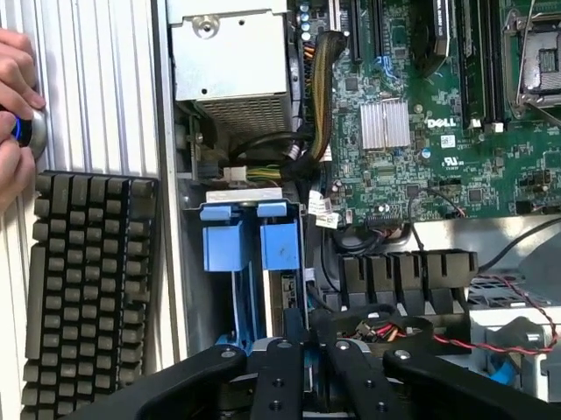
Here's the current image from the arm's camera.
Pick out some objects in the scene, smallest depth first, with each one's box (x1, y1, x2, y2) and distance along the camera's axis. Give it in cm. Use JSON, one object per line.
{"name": "blue plastic drive bracket", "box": [257, 201, 288, 218], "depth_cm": 19.7}
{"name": "blue plastic drive bracket", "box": [260, 220, 300, 270], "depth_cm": 20.1}
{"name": "blue plastic drive bracket", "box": [202, 220, 251, 272], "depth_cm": 20.2}
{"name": "black cable bundle", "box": [229, 131, 313, 164], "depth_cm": 25.5}
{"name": "black cable bundle", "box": [280, 31, 347, 180], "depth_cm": 25.5}
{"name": "silver heat sink", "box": [360, 100, 411, 150], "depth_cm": 32.3}
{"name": "green motherboard", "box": [330, 0, 561, 226], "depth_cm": 32.7}
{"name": "black keyboard", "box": [21, 172, 158, 420], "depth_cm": 33.8}

